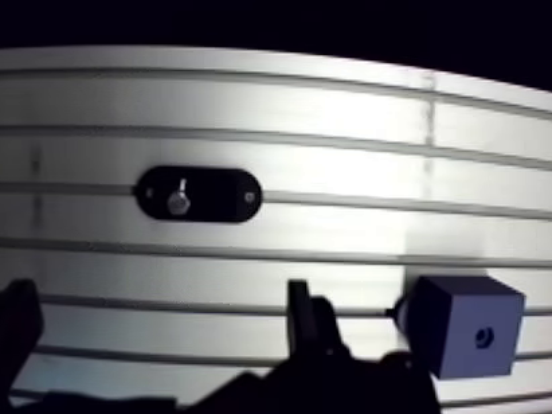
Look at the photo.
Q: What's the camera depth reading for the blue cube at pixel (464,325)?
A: About 0.394 m.
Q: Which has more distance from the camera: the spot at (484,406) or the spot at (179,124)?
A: The spot at (484,406).
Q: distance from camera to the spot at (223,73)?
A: About 0.423 m.
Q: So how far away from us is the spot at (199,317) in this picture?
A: About 0.441 m.
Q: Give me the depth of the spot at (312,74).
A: About 0.429 m.
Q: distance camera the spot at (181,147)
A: About 0.423 m.
